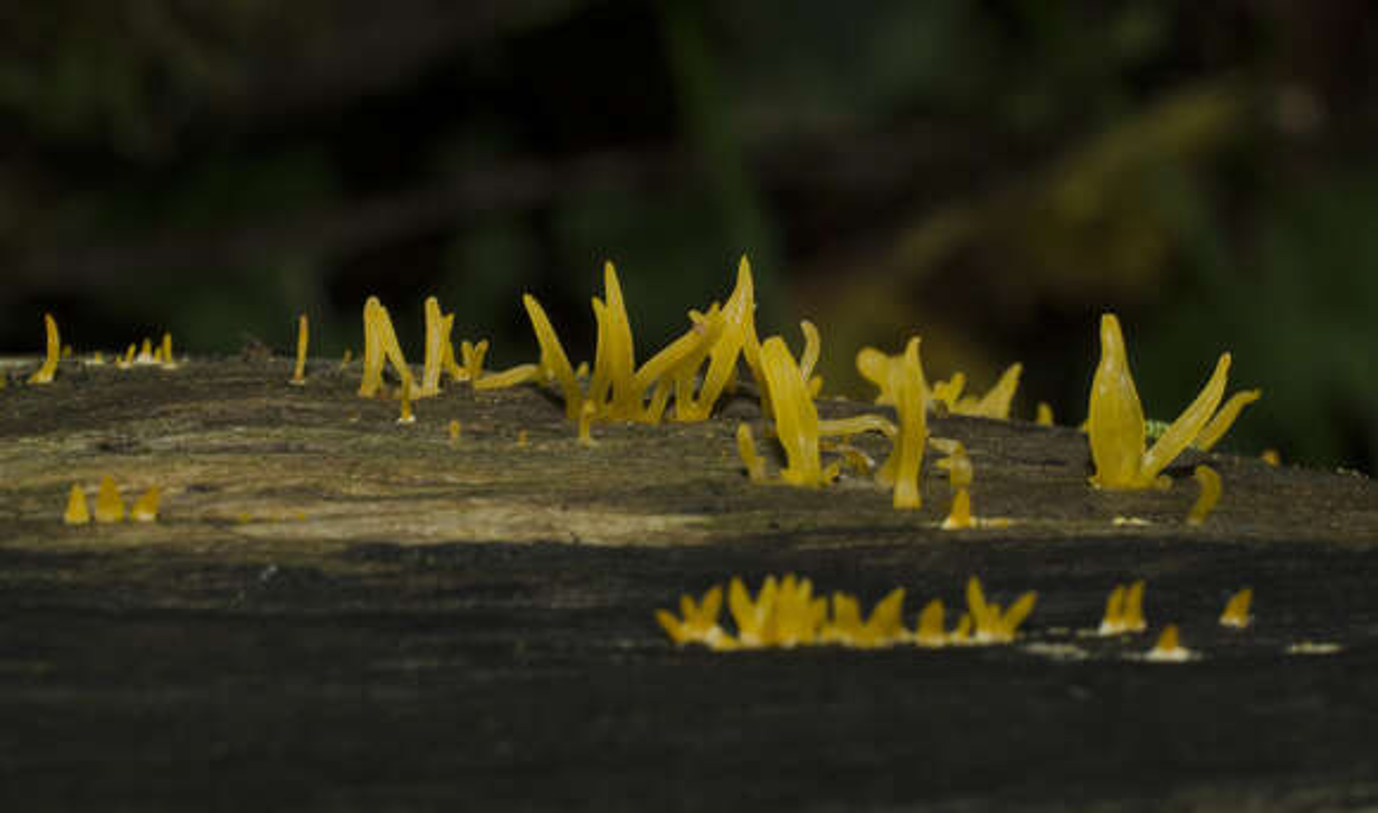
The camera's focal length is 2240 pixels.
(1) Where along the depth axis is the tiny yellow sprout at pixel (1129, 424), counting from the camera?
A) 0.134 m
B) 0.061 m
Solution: A)
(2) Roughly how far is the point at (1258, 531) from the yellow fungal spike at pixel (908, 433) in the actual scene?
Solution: 0.022 m
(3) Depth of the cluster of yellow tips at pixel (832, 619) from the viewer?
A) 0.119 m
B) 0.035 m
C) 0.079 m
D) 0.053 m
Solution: A)
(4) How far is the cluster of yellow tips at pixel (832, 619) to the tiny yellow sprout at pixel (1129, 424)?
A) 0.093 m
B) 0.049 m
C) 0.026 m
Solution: C)
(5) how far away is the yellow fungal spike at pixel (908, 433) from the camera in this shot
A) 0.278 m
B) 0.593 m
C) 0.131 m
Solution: C)
